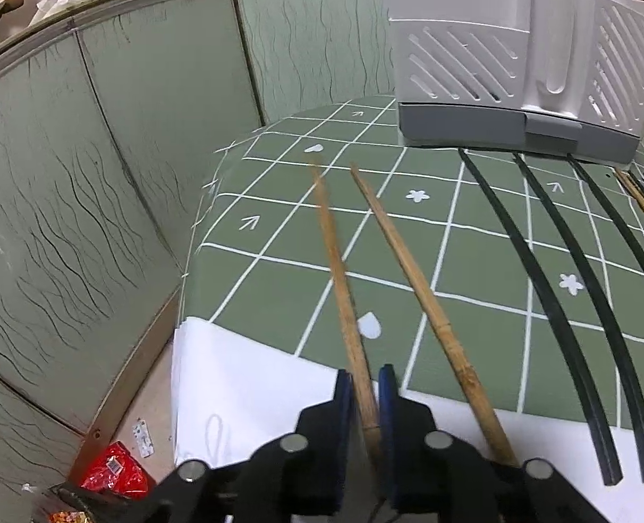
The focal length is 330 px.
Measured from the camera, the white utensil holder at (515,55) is 17.7 cm away.
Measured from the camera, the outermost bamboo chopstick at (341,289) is 15.7 cm away.
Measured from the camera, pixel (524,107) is 20.6 cm away.
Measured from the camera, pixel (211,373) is 13.6 cm away.
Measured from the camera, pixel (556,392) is 9.8 cm away.
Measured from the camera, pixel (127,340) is 60.9 cm away.
